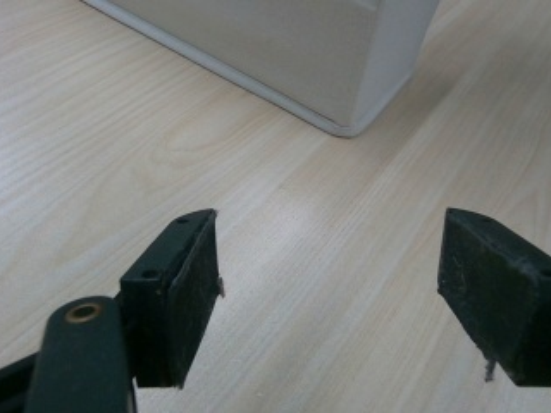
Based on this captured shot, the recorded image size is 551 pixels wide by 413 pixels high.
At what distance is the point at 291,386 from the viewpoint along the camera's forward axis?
0.529ft

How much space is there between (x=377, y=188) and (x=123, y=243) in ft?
0.48

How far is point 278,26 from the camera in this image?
0.22m

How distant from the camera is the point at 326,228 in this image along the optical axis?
208mm

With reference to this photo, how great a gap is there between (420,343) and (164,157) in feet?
0.58

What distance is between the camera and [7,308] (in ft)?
0.57

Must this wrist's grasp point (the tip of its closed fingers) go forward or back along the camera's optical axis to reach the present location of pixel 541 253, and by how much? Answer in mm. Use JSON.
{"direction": "back", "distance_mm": 40}

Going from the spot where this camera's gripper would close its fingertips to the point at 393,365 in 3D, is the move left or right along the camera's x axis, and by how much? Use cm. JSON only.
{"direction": "right", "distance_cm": 3.7}

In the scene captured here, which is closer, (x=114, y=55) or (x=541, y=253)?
(x=541, y=253)

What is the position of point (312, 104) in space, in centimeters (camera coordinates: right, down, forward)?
(2.4, -6.6, 24.1)

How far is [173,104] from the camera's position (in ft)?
0.84

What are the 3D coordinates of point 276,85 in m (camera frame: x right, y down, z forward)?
(0.001, -0.081, 0.249)

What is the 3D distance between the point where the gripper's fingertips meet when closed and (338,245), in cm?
9.2

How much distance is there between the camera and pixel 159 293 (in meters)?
0.07

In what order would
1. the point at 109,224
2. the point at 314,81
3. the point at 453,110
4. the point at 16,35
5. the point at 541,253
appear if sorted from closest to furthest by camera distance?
the point at 541,253 → the point at 109,224 → the point at 314,81 → the point at 453,110 → the point at 16,35

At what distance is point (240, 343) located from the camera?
0.560ft

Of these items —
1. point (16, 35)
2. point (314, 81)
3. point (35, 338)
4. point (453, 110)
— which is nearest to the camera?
point (35, 338)

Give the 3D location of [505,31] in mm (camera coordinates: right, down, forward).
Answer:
(217, -165, 337)

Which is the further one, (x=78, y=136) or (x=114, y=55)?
(x=114, y=55)

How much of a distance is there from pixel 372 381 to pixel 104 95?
0.24 meters

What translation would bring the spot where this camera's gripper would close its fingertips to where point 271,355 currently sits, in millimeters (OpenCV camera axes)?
(-19, 60, 56)

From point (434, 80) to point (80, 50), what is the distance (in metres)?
0.27

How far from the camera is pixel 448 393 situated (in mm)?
162

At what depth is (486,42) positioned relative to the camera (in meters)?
0.33

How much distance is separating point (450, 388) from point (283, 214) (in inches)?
4.65
